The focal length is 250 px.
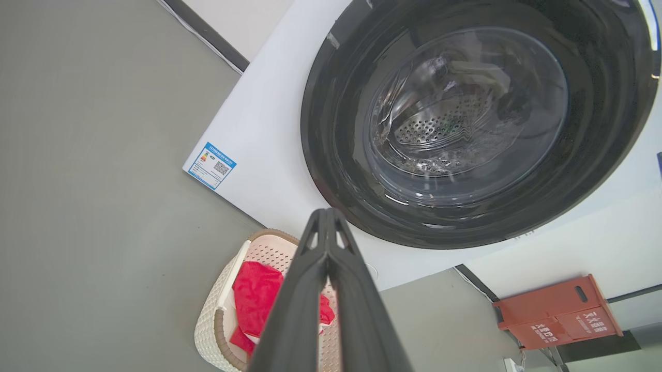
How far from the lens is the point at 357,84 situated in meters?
0.419

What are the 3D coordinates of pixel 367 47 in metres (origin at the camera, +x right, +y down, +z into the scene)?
(0.054, -0.223, 0.376)

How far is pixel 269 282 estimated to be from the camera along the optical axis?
53.4cm

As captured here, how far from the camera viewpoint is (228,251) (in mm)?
554

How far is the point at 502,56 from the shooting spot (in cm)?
37.0

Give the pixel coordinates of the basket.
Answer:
(212, 321)

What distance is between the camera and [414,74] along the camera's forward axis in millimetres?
409

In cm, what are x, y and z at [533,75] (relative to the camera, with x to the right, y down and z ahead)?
(30.7, -18.5, 37.5)

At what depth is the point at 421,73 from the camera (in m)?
0.408

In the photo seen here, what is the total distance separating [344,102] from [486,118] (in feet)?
0.860

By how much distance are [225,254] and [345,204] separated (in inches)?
11.06

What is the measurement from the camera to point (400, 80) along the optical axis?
0.419 meters

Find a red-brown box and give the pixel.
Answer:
(558, 312)

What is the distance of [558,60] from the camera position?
0.342m
